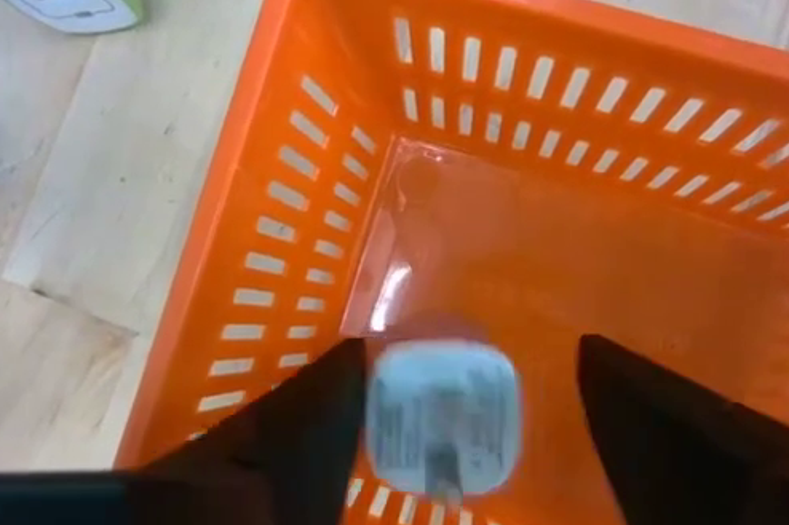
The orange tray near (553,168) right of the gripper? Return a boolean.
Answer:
true
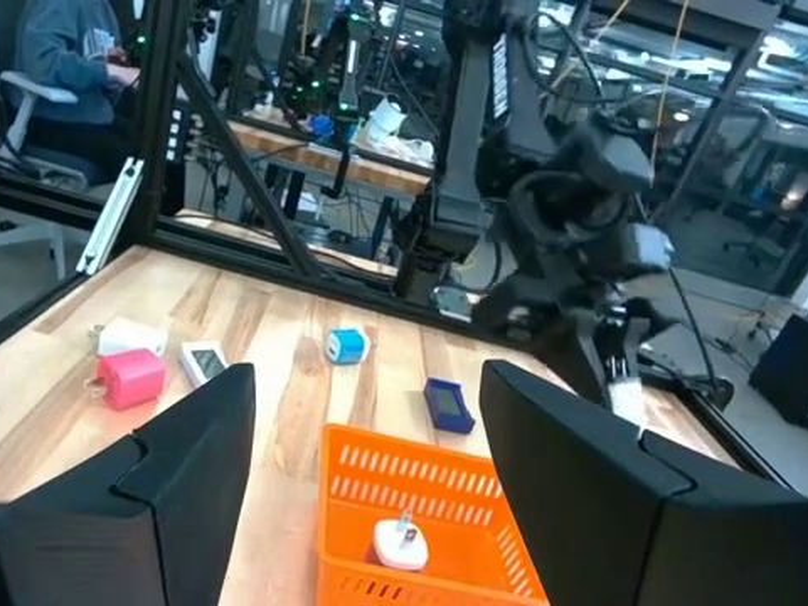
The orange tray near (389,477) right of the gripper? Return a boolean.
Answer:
true
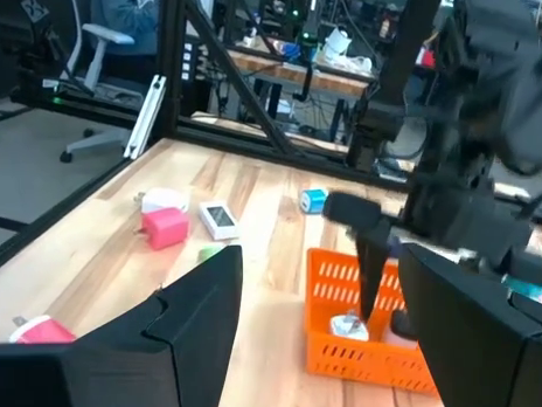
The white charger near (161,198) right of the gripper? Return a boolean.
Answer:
false
